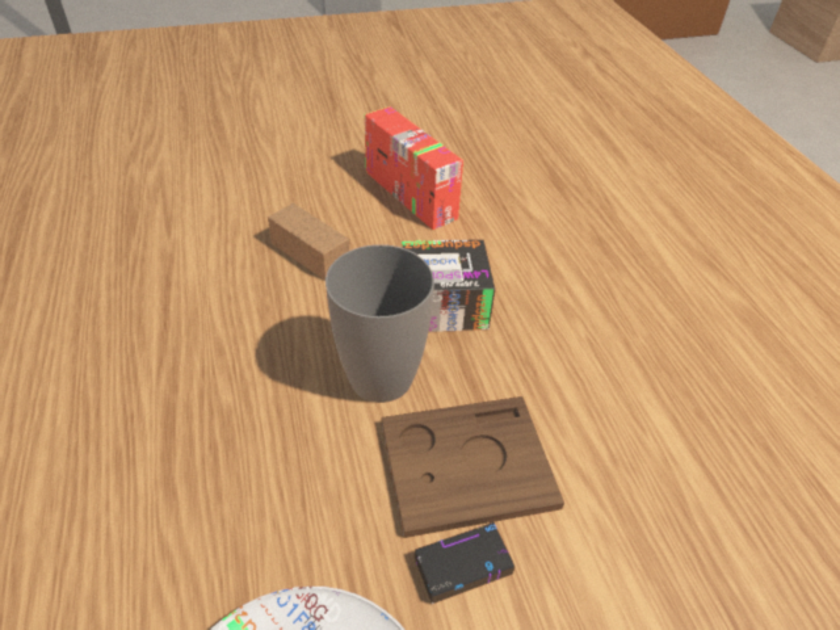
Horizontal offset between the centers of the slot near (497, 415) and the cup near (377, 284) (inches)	3.7 inches
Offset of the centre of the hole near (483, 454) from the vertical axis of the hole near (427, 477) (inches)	1.7 inches
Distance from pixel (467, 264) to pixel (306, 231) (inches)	6.0 inches
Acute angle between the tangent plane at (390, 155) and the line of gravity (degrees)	0 degrees
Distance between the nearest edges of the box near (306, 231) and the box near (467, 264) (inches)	2.0 inches
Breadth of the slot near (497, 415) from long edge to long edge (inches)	0.3 inches
